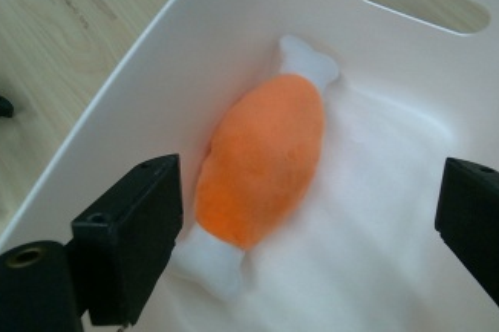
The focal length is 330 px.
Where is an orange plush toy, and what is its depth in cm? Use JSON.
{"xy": [257, 172], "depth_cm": 20.6}
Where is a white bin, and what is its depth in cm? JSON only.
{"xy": [485, 98], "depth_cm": 23.5}
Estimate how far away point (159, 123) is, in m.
0.168
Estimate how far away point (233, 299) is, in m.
0.230
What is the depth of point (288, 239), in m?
0.246
